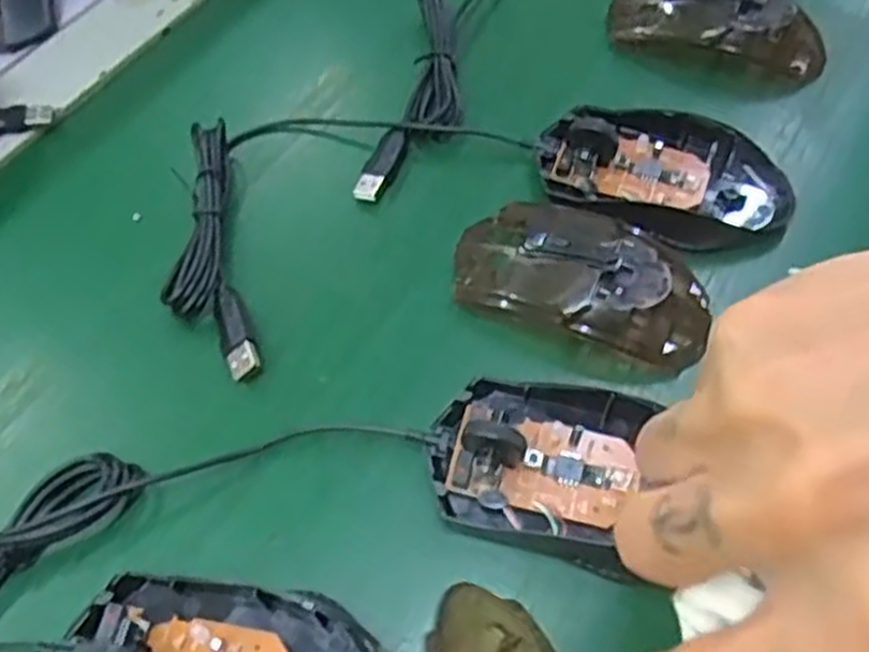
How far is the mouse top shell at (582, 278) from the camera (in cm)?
35.2
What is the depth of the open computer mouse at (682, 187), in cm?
38.1
